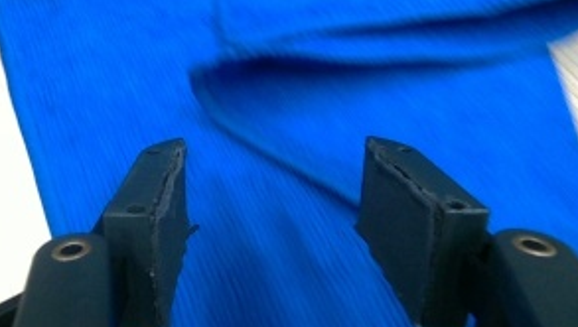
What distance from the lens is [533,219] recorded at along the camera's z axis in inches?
5.80

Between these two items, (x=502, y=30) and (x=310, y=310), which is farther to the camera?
(x=502, y=30)

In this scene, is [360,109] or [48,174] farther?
[360,109]

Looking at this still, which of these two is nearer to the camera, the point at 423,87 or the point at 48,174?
the point at 48,174

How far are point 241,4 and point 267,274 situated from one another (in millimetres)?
102

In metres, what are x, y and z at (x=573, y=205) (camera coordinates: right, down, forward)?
(0.092, 0.013, 0.152)

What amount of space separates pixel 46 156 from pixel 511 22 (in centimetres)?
18.2

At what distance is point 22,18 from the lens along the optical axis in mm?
145

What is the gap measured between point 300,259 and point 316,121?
0.047m

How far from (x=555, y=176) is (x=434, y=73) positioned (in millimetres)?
52

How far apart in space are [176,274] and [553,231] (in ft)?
0.403

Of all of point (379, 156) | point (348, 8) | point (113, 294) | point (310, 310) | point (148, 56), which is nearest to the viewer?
point (113, 294)

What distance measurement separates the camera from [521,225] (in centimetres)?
14.6

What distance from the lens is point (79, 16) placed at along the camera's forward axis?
150 mm

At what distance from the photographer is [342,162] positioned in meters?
0.144

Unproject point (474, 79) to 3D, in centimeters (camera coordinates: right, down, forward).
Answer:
(6.8, -3.1, 16.6)

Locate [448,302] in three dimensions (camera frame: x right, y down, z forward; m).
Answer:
(0.027, 0.024, 0.078)

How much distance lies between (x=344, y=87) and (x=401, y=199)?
7.9 centimetres

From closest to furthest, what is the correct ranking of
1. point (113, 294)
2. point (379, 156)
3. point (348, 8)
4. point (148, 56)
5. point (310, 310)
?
point (113, 294) → point (379, 156) → point (310, 310) → point (148, 56) → point (348, 8)

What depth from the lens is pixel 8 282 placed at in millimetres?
113

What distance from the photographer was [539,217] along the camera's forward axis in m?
0.148

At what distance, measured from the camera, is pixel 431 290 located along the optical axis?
0.253 feet

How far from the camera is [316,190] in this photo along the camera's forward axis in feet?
0.453
